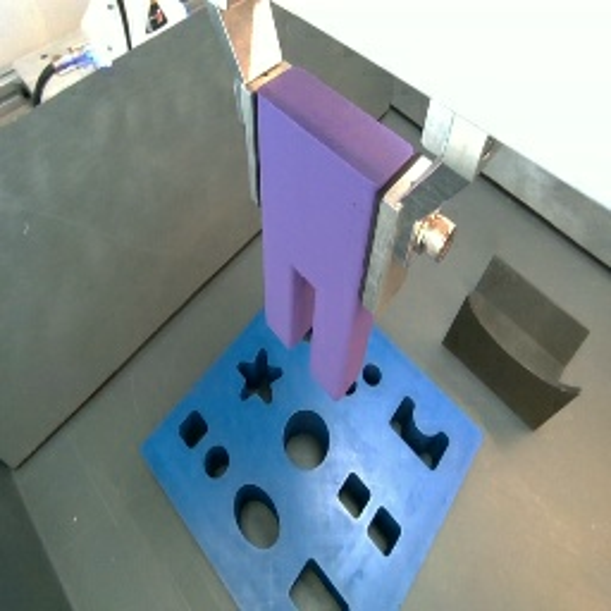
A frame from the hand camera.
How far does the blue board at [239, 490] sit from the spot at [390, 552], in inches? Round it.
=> 5 inches
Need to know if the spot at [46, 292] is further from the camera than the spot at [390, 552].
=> yes
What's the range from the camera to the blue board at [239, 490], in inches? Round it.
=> 13 inches
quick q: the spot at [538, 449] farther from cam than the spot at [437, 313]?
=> no
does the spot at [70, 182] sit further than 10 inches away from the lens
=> yes
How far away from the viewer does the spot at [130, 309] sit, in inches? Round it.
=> 17 inches
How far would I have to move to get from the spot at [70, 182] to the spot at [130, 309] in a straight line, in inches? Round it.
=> 5 inches
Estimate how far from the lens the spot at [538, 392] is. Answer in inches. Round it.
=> 15 inches
